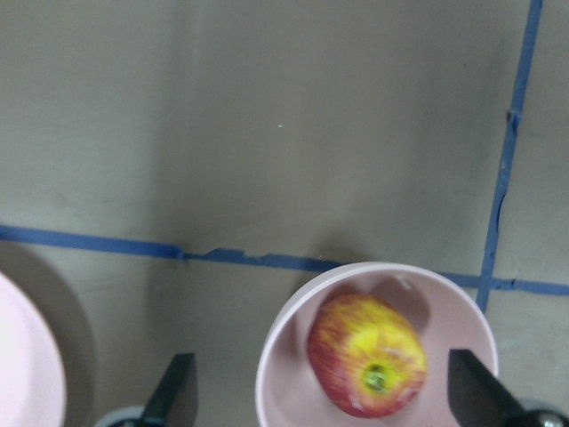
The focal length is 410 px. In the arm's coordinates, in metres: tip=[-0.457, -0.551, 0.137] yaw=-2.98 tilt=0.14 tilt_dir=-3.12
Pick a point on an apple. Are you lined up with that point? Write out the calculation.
Apple: at (366, 353)
Where the gripper would land: (292, 302)
Offset right in the picture ≈ 0.043 m
Offset up in the picture ≈ -0.033 m
Picture right, in the arm's axes = (cos(yaw), sin(yaw)) = (cos(-2.98), sin(-2.98)) = (-0.987, -0.161)
Picture up, in the arm's axes = (-sin(yaw), cos(yaw)) = (0.161, -0.987)
Move = offset right * picture right + offset up * picture up = 0.043 * (-0.987, -0.161) + (-0.033) * (0.161, -0.987) = (-0.048, 0.026) m
Goal = tip + move = (-0.457, -0.551) + (-0.048, 0.026) = (-0.505, -0.525) m
Length of the move = sqrt((-0.048)^2 + 0.026^2) = 0.055 m
Lined up (within 0.02 m)? 0.055 >= 0.02, so no
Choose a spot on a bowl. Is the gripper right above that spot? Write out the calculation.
Bowl: at (447, 320)
Where the gripper would land: (292, 302)
Offset right in the picture ≈ 0.108 m
Offset up in the picture ≈ -0.028 m
Picture right, in the arm's axes = (cos(yaw), sin(yaw)) = (cos(-2.98), sin(-2.98)) = (-0.987, -0.161)
Picture up, in the arm's axes = (-sin(yaw), cos(yaw)) = (0.161, -0.987)
Move = offset right * picture right + offset up * picture up = 0.108 * (-0.987, -0.161) + (-0.028) * (0.161, -0.987) = (-0.111, 0.010) m
Goal = tip + move = (-0.457, -0.551) + (-0.111, 0.010) = (-0.568, -0.541) m
Length of the move = sqrt((-0.111)^2 + 0.010^2) = 0.111 m
Lined up (within 0.02 m)? 0.111 >= 0.02, so no
